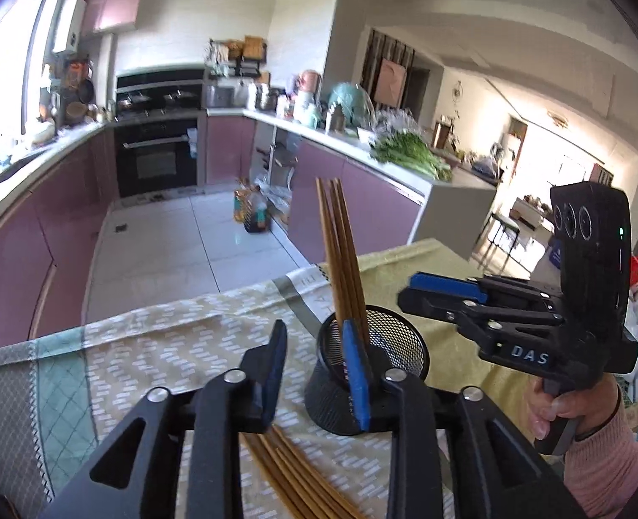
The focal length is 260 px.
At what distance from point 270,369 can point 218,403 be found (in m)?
0.024

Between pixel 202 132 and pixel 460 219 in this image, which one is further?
pixel 202 132

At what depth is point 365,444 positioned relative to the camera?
0.633 feet

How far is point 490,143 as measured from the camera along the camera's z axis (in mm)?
4821

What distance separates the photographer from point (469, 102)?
384.5 cm

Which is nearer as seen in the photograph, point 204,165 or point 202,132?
point 202,132

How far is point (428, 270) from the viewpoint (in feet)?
1.466

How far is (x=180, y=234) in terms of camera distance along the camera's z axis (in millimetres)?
1644

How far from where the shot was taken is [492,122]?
14.593ft

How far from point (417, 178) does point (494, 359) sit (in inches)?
28.13

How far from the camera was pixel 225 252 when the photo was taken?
1.576 meters

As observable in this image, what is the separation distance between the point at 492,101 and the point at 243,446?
6.697m

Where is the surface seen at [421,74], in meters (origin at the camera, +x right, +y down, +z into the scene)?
(1.765, -3.164, 3.363)

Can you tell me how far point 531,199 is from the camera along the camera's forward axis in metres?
3.681

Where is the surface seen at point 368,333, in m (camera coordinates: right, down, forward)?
(0.040, 0.060, 0.201)

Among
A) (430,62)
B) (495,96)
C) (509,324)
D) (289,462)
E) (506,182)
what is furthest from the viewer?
(506,182)

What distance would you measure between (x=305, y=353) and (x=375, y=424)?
0.222m

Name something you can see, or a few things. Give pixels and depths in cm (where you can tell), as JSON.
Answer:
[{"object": "black mesh cup", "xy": [327, 401]}, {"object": "patterned cloth", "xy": [151, 346], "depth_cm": 22.9}]
